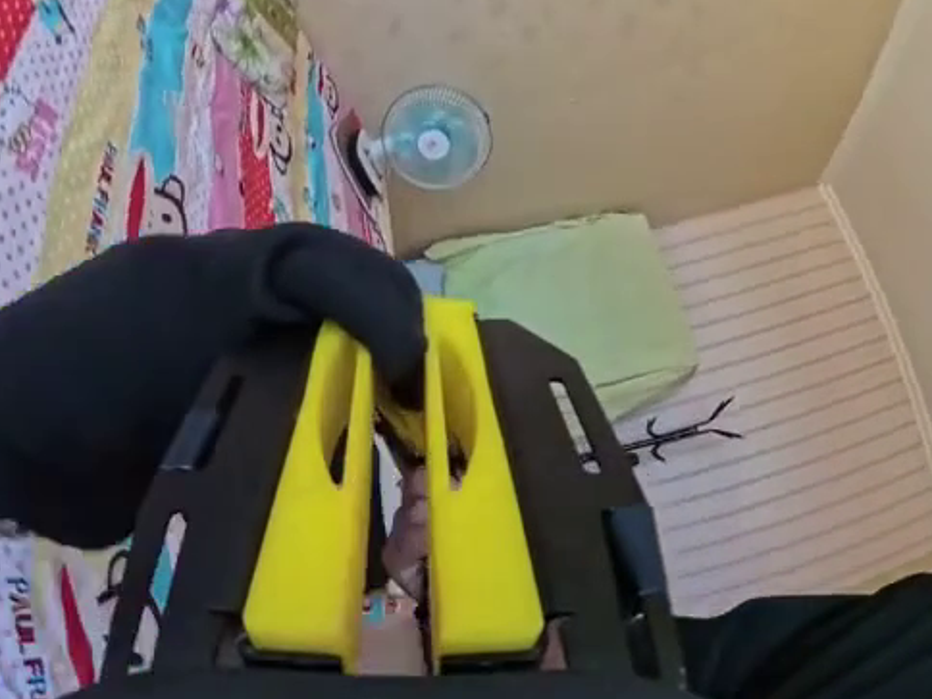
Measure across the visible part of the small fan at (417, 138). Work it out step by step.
Physical span: about 32.4 cm
Endpoints: (414, 88), (420, 188)
Span in pixels = sqrt((420 - 414)^2 + (188 - 88)^2) = 100 px
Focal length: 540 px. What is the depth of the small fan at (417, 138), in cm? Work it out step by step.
Depth = focal length * physical span / span in pixels = 540 * 32.4 / 100 = 175.0 cm
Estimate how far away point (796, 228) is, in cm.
261.2
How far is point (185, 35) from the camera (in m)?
0.924
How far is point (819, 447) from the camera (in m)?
2.198
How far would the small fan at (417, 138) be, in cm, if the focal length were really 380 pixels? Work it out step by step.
Depth = focal length * physical span / span in pixels = 380 * 32.4 / 100 = 123.1 cm
